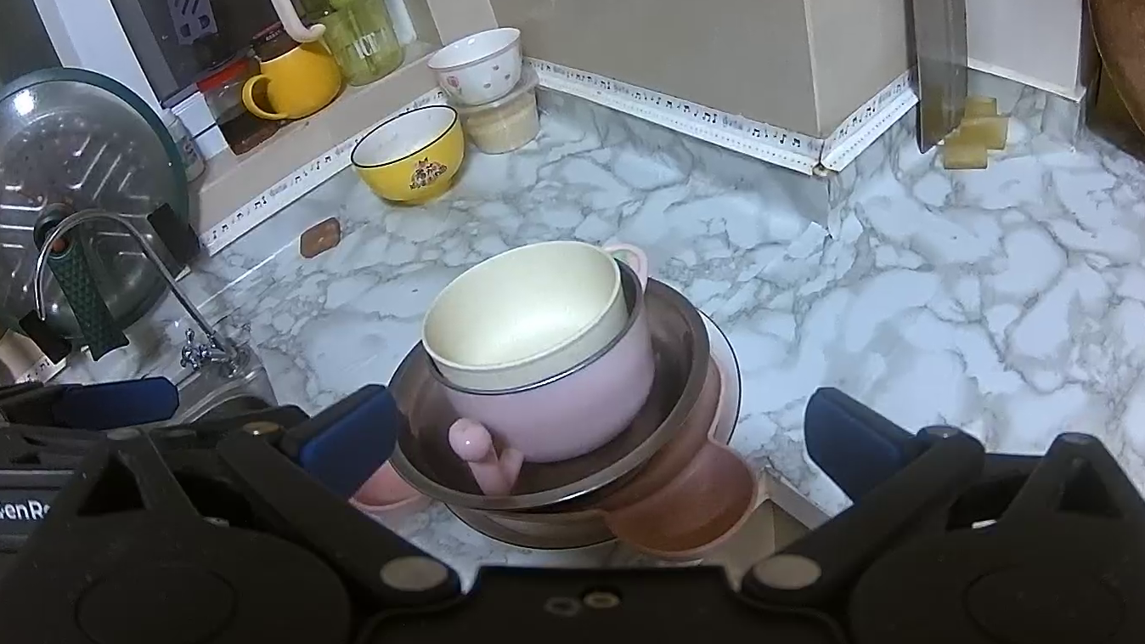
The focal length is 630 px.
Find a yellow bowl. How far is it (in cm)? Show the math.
Position in the image: (409, 165)
Edges: (360, 176), (465, 140)
Apparent size = √((465 − 360)² + (176 − 140)²) = 111 px
Real size ≈ 12.1 cm
Distance = focal length × real size ÷ apparent size = 630 × 12.1 ÷ 111 = 68.7 cm
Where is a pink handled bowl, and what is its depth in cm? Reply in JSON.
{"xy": [566, 405], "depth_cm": 29.2}
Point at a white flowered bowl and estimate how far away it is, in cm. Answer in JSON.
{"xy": [477, 65], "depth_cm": 65.3}
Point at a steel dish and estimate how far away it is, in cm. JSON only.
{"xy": [685, 346], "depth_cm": 33.7}
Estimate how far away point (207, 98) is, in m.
0.615
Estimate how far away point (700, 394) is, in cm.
30.4
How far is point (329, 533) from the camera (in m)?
0.061
